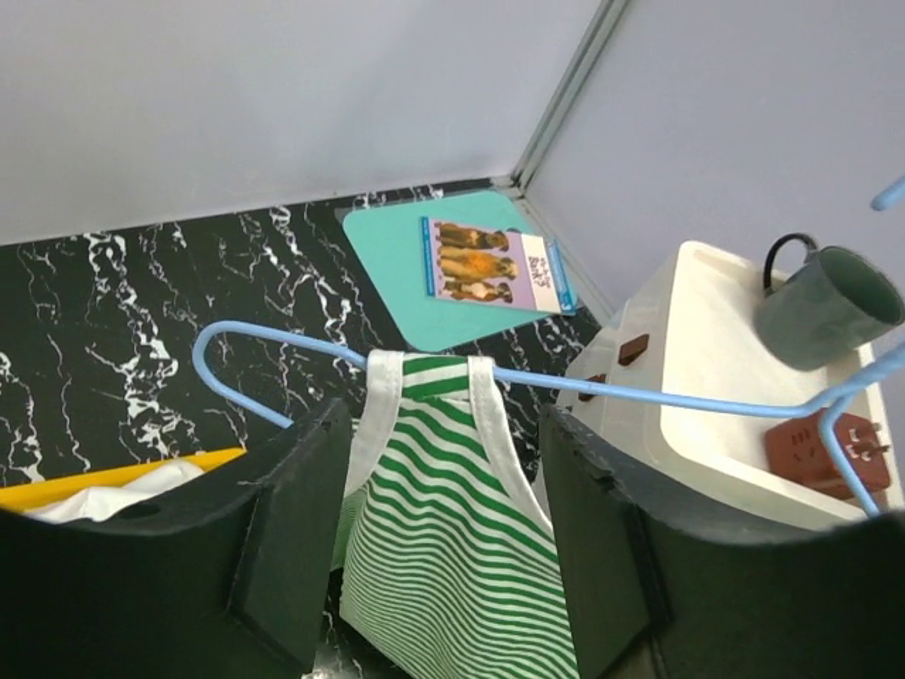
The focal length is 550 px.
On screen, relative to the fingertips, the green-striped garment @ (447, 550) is lower.
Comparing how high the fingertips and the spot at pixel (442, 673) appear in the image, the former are higher.
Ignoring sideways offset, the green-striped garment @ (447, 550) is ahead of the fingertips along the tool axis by 12 millimeters.
